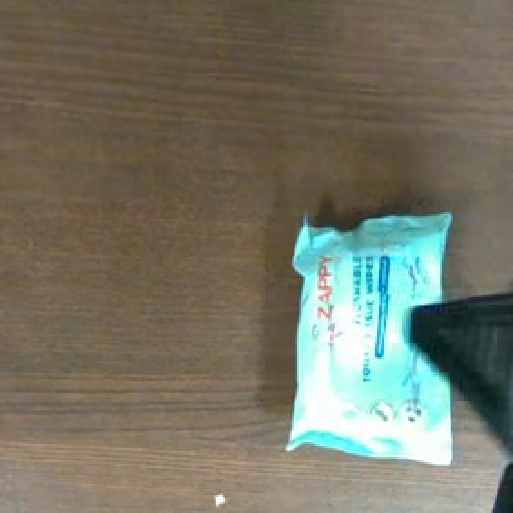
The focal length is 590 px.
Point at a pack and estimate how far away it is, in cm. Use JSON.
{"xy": [374, 336], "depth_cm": 28.0}
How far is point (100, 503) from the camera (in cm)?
32.0
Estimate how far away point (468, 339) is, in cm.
20.5
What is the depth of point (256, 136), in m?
0.32
